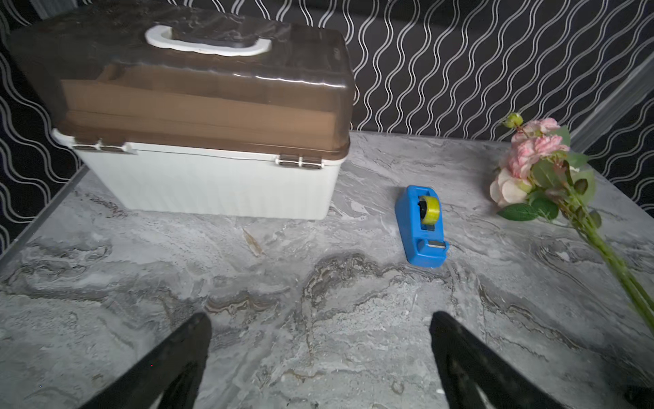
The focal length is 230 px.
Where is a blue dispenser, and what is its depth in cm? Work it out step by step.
Pixel: (421, 226)
Edges: (399, 231), (443, 223)
Span in the image = sqrt((443 - 399)^2 + (231 - 223)^2) = 45 px
Real span ≈ 6.7 cm
Depth = focal length * real span / span in the image = 230 * 6.7 / 45 = 34.2 cm
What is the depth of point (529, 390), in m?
0.060
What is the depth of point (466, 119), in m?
0.558
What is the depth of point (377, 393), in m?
0.244
